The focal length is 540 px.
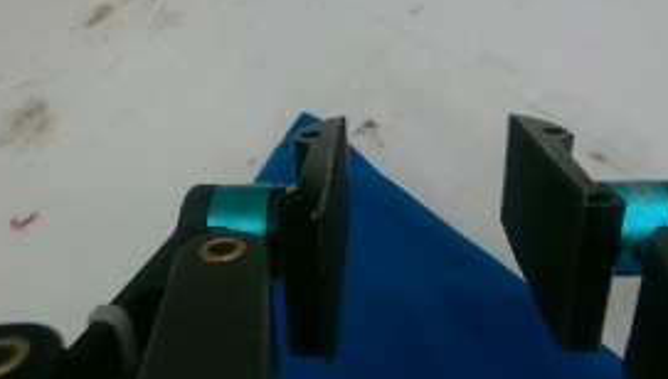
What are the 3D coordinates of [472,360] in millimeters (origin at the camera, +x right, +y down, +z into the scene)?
(35, 43, 133)

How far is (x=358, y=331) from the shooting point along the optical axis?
145mm

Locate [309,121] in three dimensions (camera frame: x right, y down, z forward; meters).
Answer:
(-0.008, -0.025, 0.194)

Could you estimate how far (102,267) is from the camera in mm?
191

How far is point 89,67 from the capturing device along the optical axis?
24.9 centimetres

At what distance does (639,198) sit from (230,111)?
0.521ft

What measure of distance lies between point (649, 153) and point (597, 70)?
0.115ft

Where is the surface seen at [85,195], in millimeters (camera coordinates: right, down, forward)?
(-94, 2, 210)

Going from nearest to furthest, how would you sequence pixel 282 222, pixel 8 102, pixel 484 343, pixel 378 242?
pixel 282 222, pixel 484 343, pixel 378 242, pixel 8 102

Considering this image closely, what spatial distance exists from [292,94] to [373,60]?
0.110 feet

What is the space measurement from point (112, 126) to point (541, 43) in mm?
171

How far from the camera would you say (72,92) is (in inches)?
9.60

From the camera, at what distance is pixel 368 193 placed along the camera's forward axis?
0.550 ft

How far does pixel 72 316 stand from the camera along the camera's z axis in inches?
7.26

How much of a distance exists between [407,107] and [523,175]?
0.09 m

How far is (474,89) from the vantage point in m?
0.18

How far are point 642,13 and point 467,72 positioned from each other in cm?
6.3

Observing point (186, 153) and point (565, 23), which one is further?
point (186, 153)

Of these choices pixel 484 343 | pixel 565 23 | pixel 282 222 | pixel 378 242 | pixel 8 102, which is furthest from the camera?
pixel 8 102

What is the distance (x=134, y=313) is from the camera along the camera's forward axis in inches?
2.94

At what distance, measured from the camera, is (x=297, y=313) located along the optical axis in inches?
3.48

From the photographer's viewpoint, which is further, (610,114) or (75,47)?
(75,47)

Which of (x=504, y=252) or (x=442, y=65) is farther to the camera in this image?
(x=442, y=65)
